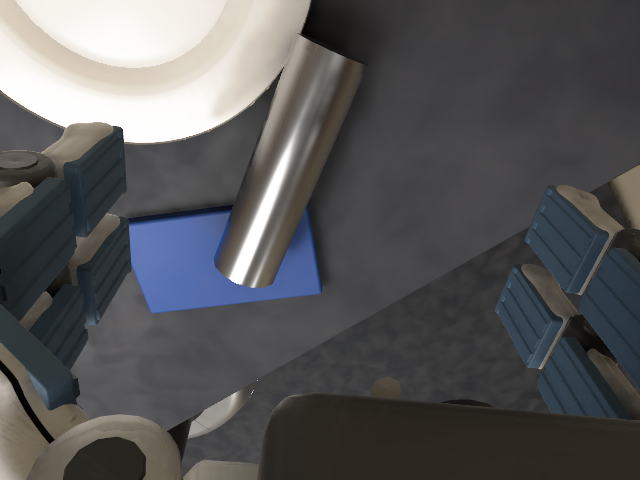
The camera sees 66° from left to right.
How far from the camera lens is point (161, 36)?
206 millimetres

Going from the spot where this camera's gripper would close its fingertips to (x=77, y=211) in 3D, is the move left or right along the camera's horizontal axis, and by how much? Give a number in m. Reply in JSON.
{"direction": "left", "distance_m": 0.060}

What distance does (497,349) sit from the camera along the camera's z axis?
1.382m

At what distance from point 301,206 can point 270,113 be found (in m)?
0.042

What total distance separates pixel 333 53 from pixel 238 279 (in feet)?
0.352

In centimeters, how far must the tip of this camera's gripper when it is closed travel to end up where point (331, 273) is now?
13.0

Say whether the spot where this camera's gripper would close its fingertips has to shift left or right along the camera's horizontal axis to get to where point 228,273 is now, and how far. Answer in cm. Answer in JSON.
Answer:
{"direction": "left", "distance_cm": 4.6}

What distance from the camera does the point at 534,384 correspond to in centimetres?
146.0

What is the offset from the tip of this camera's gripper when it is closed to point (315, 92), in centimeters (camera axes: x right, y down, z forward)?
(-0.5, -5.4, 4.2)

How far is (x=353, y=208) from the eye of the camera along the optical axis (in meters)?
0.256

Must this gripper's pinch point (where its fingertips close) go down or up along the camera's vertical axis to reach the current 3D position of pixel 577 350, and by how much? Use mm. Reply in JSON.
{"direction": "down", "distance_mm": 32}

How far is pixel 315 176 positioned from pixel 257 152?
0.027 metres

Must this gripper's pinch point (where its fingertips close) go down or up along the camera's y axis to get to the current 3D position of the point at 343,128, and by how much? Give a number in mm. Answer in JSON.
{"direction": "up", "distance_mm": 50}

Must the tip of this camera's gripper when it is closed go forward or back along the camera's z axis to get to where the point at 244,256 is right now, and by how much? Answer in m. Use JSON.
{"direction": "forward", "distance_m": 0.073}

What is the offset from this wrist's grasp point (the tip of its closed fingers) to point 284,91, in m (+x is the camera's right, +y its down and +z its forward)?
(-0.018, -0.056, 0.048)

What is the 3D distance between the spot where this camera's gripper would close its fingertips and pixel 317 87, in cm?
6.9

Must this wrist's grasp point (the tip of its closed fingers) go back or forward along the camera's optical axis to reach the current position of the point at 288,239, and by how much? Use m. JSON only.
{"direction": "forward", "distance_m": 0.077}

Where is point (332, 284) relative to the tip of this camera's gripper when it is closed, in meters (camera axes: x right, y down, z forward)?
(0.004, 0.029, 0.132)

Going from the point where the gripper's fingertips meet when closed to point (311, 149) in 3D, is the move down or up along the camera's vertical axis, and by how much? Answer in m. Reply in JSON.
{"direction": "up", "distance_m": 0.034}

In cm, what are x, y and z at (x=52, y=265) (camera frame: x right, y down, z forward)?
(-5.5, 0.5, 10.0)
